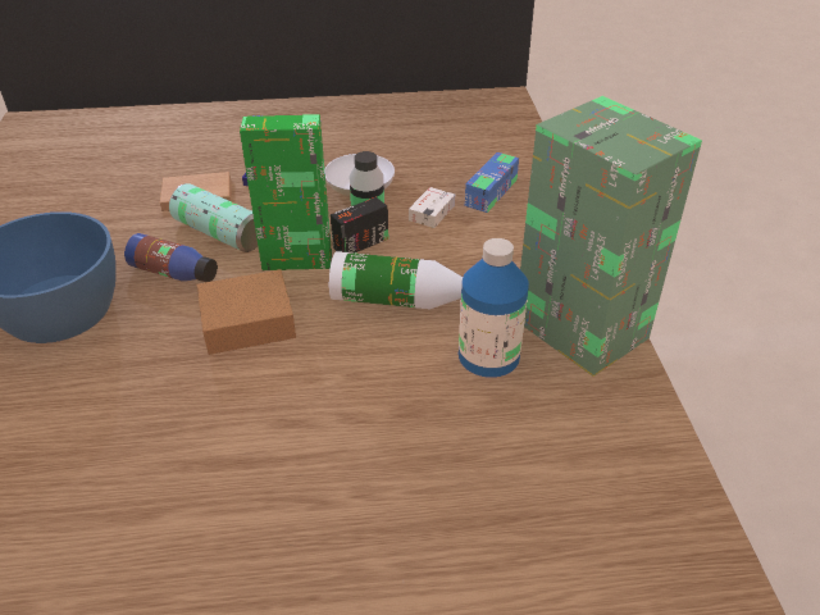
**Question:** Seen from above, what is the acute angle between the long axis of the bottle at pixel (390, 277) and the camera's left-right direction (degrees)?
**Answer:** Approx. 9 deg.

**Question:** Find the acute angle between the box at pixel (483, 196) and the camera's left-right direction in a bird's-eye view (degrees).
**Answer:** Approx. 60 deg.

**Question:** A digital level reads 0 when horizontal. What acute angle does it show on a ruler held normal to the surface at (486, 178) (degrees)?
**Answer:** Approx. 90 deg.

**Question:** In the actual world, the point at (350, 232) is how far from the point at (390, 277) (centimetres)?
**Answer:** Approx. 12.3 cm.

